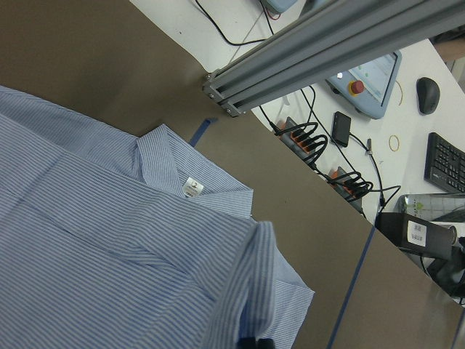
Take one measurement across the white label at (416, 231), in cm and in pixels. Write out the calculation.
Real size ≈ 4.9 cm
Edge pixels: (415, 244), (417, 223)
Size in pixels = √((417 - 415)² + (244 - 223)²) = 21 px
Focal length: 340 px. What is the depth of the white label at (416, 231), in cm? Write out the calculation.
Depth = focal length × real size / size in pixels = 340 × 4.9 / 21 = 79.3 cm
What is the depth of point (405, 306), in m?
0.705
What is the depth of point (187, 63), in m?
0.467
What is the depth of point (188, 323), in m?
0.242
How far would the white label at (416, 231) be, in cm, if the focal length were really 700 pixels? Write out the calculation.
Depth = focal length × real size / size in pixels = 700 × 4.9 / 21 = 163.3 cm
